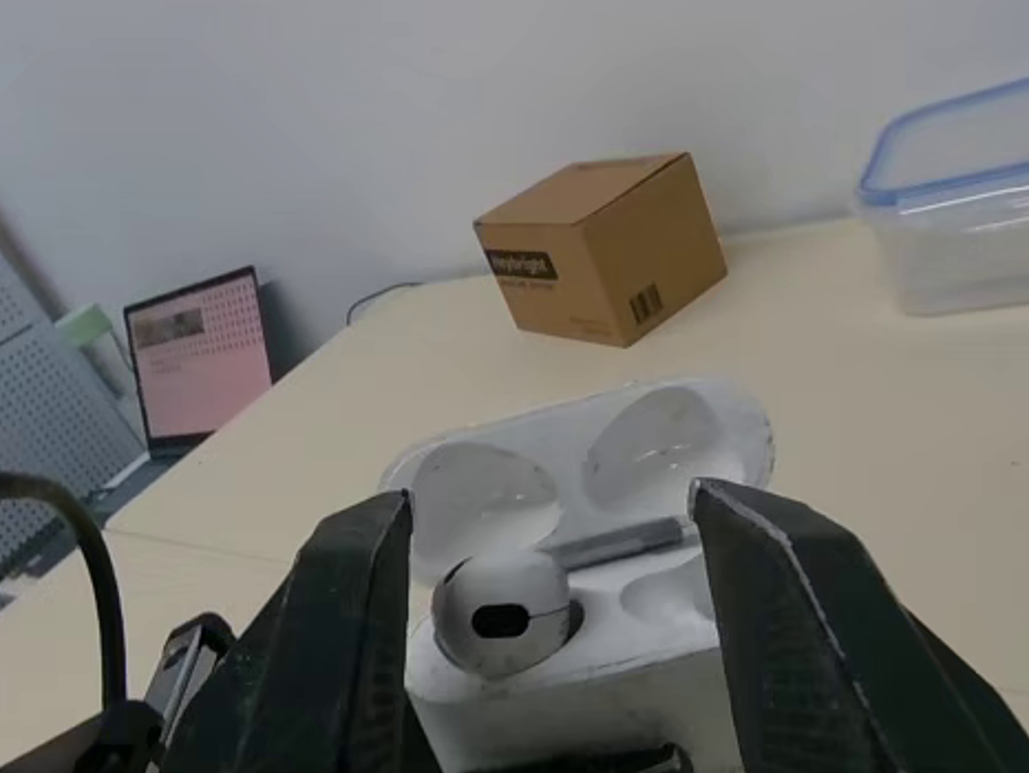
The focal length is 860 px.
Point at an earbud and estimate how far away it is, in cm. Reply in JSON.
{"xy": [504, 612], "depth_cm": 10.4}
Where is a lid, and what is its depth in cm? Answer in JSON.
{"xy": [581, 188], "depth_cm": 59.3}
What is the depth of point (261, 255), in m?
0.944
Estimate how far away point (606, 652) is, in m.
0.101
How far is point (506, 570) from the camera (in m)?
0.105
